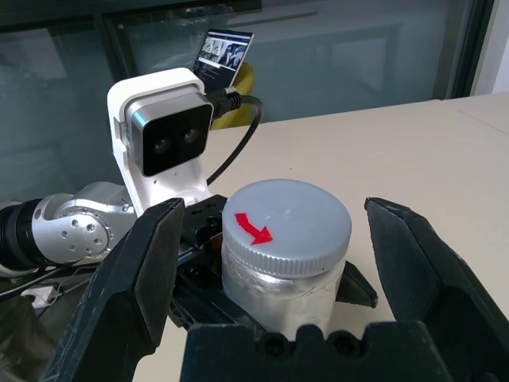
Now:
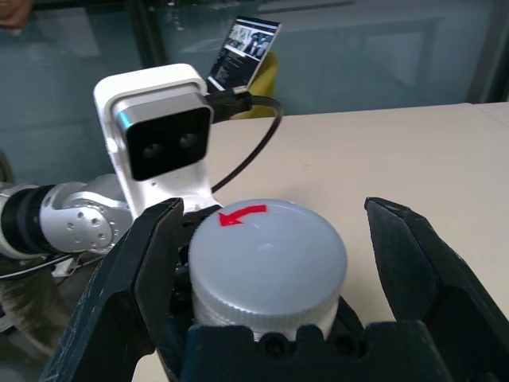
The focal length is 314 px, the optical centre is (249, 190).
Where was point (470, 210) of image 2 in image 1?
[452, 198]
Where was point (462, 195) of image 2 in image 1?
[442, 185]
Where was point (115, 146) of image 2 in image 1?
moved
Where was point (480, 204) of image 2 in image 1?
[460, 191]
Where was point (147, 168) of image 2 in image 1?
moved
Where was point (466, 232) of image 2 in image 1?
[451, 219]
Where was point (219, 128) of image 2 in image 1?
hidden
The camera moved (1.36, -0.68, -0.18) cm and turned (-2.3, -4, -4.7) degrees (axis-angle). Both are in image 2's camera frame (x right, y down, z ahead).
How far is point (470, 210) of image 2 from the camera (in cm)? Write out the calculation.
In image 1: (452, 198)
Lens distortion: small
Without the rotation = (452, 198) rotated by (2.3, 4, 4.7) degrees = (483, 204)
Parallax in x = 483 - 470 = 13 px
Pixels from centre = 483 - 249 = 234 px
Depth = (focal length * move right - pixels from centre * move ahead) / parallax = (314 * 1.36 - 234 * (-0.18)) / 13 = (427.04 - (-42.12)) / 13 = 469.16 / 13 = 36.1 cm
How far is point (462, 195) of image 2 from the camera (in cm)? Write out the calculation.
In image 1: (442, 185)
Lens distortion: small
Without the rotation = (442, 185) rotated by (2.3, 4, 4.7) degrees = (474, 189)
Parallax in x = 474 - 462 = 12 px
Pixels from centre = 474 - 249 = 225 px
Depth = (focal length * move right - pixels from centre * move ahead) / parallax = (314 * 1.36 - 225 * (-0.18)) / 12 = (427.04 - (-40.5)) / 12 = 467.54 / 12 = 39.0 cm
